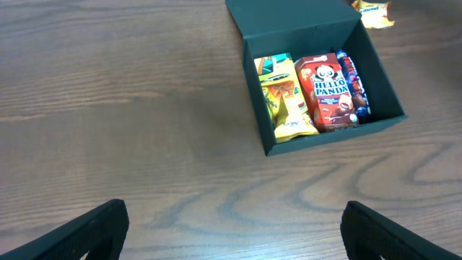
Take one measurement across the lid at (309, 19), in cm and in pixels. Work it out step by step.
Physical span ~ 20.6 cm
Opposite edges: (234, 19), (359, 19)
Span in the image = 359 - 234 = 125 px
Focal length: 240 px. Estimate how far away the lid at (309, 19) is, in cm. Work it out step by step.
Distance from the camera = focal length * physical span / span in the image = 240 * 20.6 / 125 = 39.6 cm
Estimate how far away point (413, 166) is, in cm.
38.6
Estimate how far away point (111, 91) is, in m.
0.44
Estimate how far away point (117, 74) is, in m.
0.45
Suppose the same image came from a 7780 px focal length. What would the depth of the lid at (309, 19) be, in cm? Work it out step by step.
Distance from the camera = focal length * physical span / span in the image = 7780 * 20.6 / 125 = 1282.1 cm
